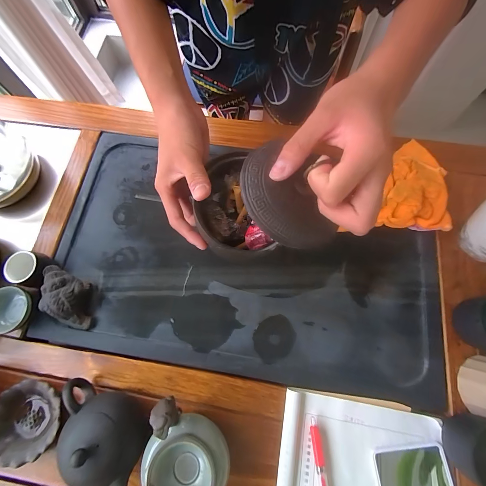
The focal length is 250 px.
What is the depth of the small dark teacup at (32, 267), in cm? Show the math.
Endpoints: (9, 256), (57, 264)
True size ≈ 7.3 cm
Apparent size = √((57 - 9)² + (264 - 256)²) = 49 px
Depth = focal length × true size / apparent size = 250 × 7.3 / 49 = 37.2 cm
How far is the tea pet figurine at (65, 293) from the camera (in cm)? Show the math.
Endpoints: (45, 267), (88, 329)
True size ≈ 11.0 cm
Apparent size = √((88 - 45)² + (329 - 267)²) = 75 px
Depth = focal length × true size / apparent size = 250 × 11.0 / 75 = 36.7 cm
